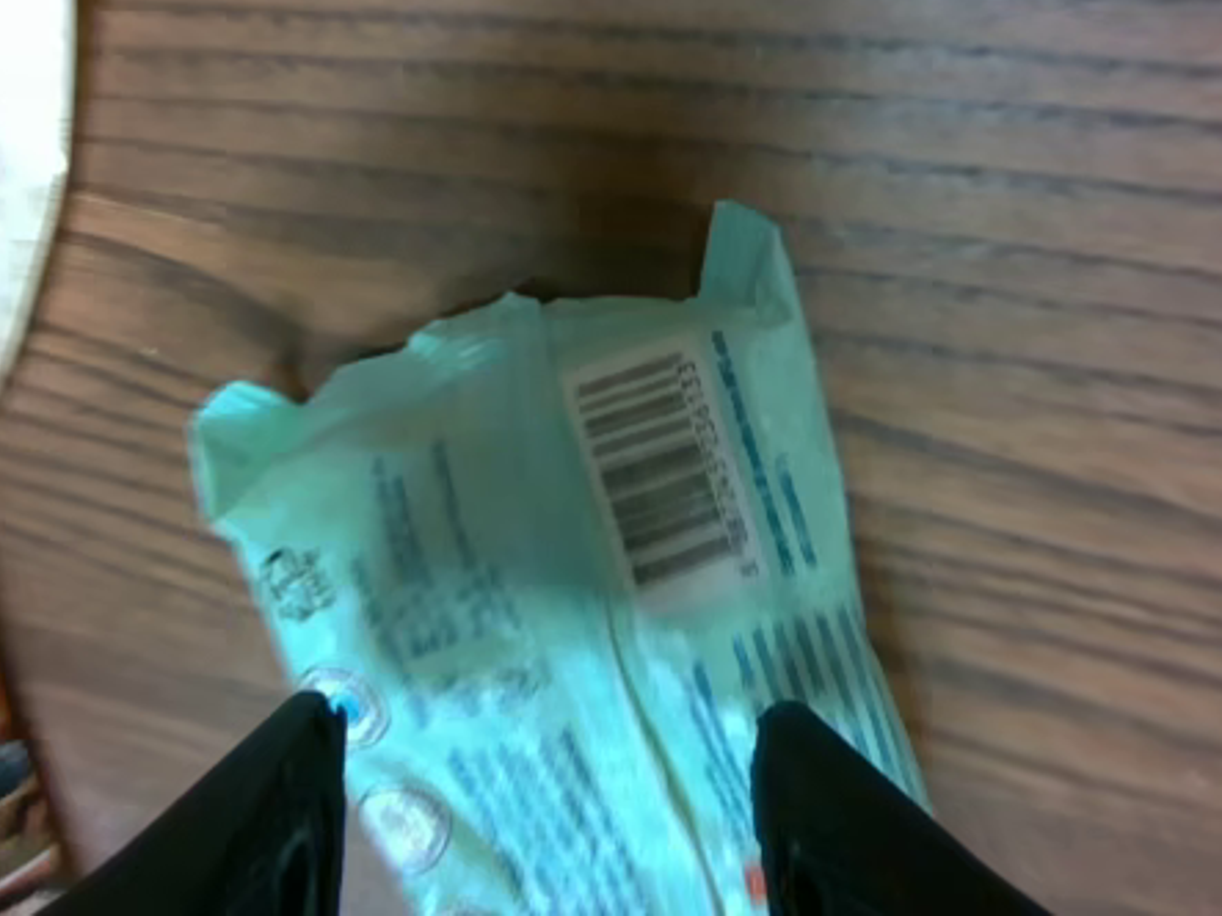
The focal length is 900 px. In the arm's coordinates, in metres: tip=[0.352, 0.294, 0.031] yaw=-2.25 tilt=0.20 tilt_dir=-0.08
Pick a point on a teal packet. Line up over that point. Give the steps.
Teal packet: at (533, 525)
Spot straight below the gripper: (586, 661)
Offset right in the image ≈ -0.007 m
Offset up in the image ≈ 0.017 m
Image right, in the arm's axes = (cos(yaw), sin(yaw)) = (cos(-2.25), sin(-2.25)) = (-0.628, -0.778)
Image up, in the arm's axes = (-sin(yaw), cos(yaw)) = (0.778, -0.628)
Move = offset right × image right + offset up × image up = -0.007 × (-0.628, -0.778) + 0.017 × (0.778, -0.628) = (0.018, -0.005) m
Goal = tip + move = (0.352, 0.294) + (0.018, -0.005) = (0.370, 0.289) m
Length of the move = √(0.018² + (-0.005)²) = 0.019 m
Already lined up (within 0.02 m)? 0.019 < 0.02, so yes
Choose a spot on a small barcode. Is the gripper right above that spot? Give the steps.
Small barcode: at (644, 404)
Spot straight below the gripper: (586, 661)
Offset right in the image ≈ 0.006 m
Offset up in the image ≈ 0.032 m
Image right, in the arm's axes = (cos(yaw), sin(yaw)) = (cos(-2.25), sin(-2.25)) = (-0.628, -0.778)
Image up, in the arm's axes = (-sin(yaw), cos(yaw)) = (0.778, -0.628)
Move = offset right × image right + offset up × image up = 0.006 × (-0.628, -0.778) + 0.032 × (0.778, -0.628) = (0.021, -0.025) m
Goal = tip + move = (0.352, 0.294) + (0.021, -0.025) = (0.373, 0.269) m
Length of the move = √(0.021² + (-0.025)²) = 0.033 m
Lined up (within 0.02 m)? 0.033 ≥ 0.02, so no
